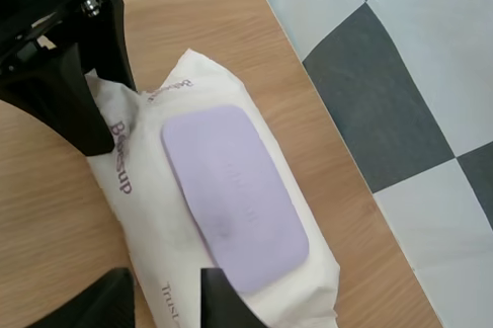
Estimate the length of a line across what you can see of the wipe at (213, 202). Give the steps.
Actual size ≈ 11.3 cm
Endpoints: (127, 243), (289, 168)
Size in pixels = √((289 − 127)² + (243 − 168)²) = 179 px
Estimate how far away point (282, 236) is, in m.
0.23
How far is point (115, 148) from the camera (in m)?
0.24
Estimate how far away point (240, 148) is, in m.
0.24
